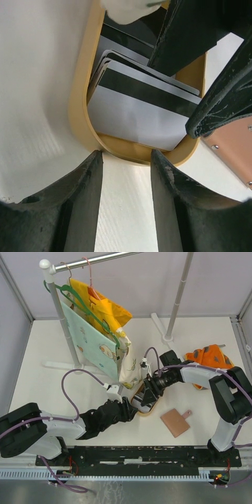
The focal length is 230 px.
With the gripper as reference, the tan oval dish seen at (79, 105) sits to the left.
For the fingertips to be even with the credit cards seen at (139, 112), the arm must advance 3 cm.
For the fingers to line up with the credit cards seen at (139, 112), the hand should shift 1 cm right.
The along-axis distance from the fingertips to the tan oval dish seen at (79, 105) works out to 2 cm.
